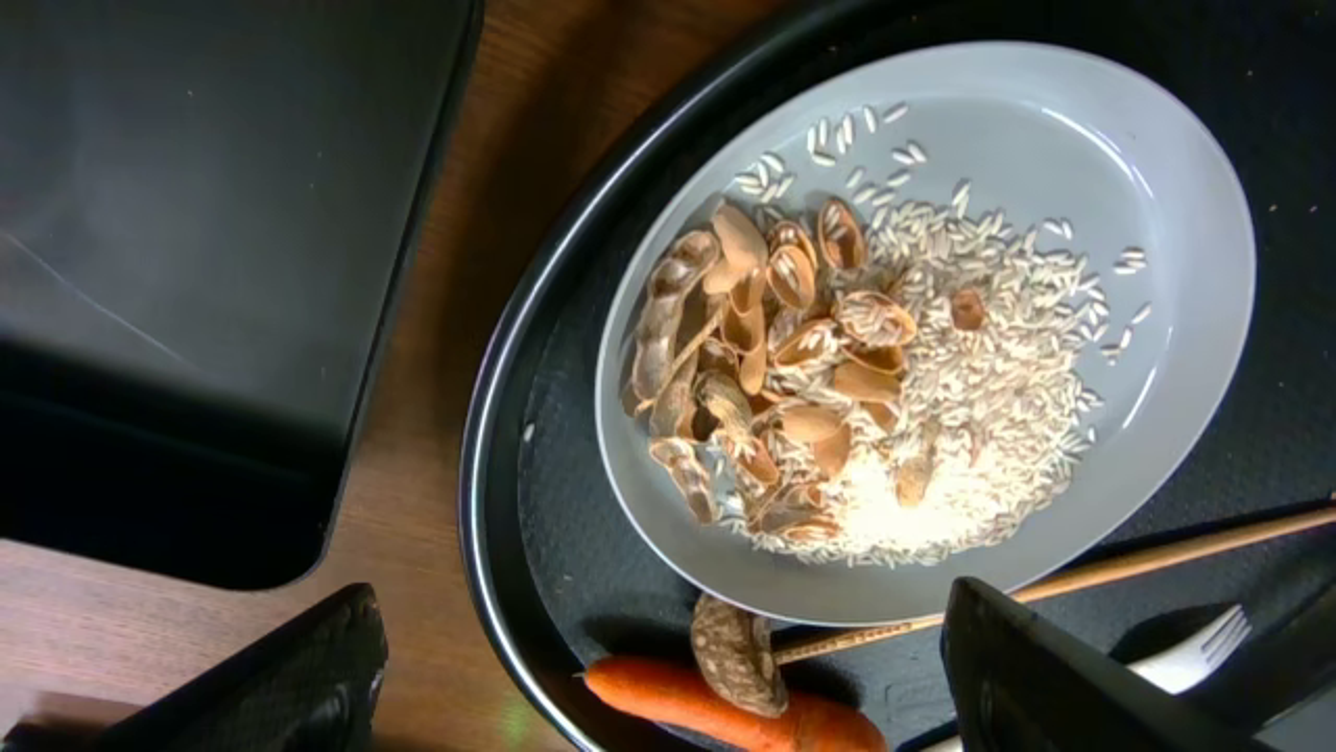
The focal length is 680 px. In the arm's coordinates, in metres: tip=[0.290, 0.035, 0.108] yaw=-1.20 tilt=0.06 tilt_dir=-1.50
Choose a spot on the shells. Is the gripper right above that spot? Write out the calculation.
Shells: at (762, 343)
Where the gripper would land: (646, 324)
Error right in the picture ≈ 0.032 m
Error up in the picture ≈ -0.006 m
Picture right, in the arm's axes = (cos(yaw), sin(yaw)) = (cos(-1.20), sin(-1.20)) = (0.362, -0.932)
Picture up, in the arm's axes = (-sin(yaw), cos(yaw)) = (0.932, 0.362)
Move = error right × picture right + error up × picture up = 0.032 × (0.362, -0.932) + (-0.006) × (0.932, 0.362) = (0.006, -0.032) m
New position = tip + move = (0.290, 0.035) + (0.006, -0.032) = (0.296, 0.003) m
Distance to move = √(0.006² + (-0.032)²) = 0.033 m
Lined up (within 0.02 m)? 0.033 ≥ 0.02, so no
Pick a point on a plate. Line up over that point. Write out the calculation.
Plate: at (1128, 189)
Where the gripper would land: (646, 324)
Error right in the picture ≈ 0.134 m
Error up in the picture ≈ 0.037 m
Picture right, in the arm's axes = (cos(yaw), sin(yaw)) = (cos(-1.20), sin(-1.20)) = (0.362, -0.932)
Picture up, in the arm's axes = (-sin(yaw), cos(yaw)) = (0.932, 0.362)
Move = error right × picture right + error up × picture up = 0.134 × (0.362, -0.932) + 0.037 × (0.932, 0.362) = (0.083, -0.111) m
New position = tip + move = (0.290, 0.035) + (0.083, -0.111) = (0.373, -0.076) m
Distance to move = √(0.083² + (-0.111)²) = 0.139 m
Already lined up (within 0.02 m)? 0.139 ≥ 0.02, so no
